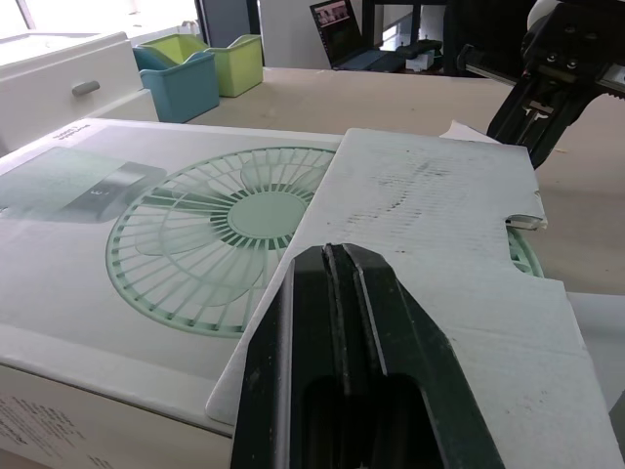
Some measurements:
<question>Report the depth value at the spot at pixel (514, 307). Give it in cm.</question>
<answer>~10.0 centimeters.</answer>
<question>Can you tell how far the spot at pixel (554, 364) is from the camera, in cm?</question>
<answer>~8.7 centimeters.</answer>
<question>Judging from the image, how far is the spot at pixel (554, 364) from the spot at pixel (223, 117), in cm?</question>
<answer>~44.1 centimeters.</answer>
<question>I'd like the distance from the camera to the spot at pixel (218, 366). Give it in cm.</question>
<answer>~9.1 centimeters.</answer>
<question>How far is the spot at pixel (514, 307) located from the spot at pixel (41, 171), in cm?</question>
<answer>~20.3 centimeters.</answer>
